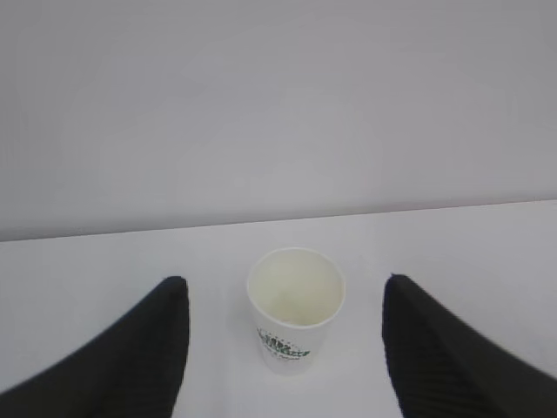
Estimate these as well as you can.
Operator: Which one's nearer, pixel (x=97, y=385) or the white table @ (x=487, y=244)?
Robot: Pixel (x=97, y=385).
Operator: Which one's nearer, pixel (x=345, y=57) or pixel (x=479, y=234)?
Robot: Pixel (x=345, y=57).
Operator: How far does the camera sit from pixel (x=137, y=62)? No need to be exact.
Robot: Around 44 centimetres.
